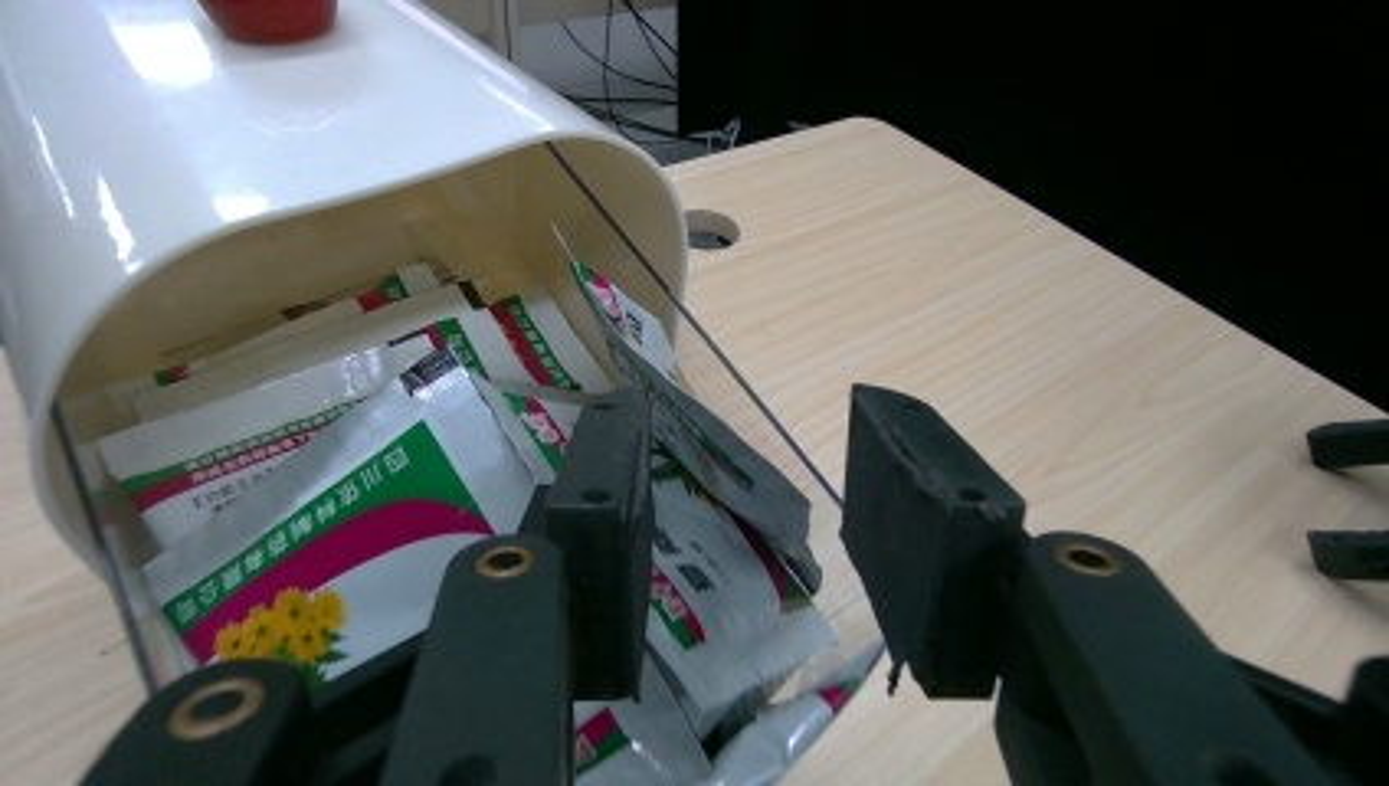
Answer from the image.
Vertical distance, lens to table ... 275 mm.
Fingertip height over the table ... 189 mm.
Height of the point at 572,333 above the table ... 121 mm.
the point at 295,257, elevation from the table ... 125 mm.
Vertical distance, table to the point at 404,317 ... 147 mm.
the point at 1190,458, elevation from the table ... 0 mm.
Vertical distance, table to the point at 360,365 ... 149 mm.
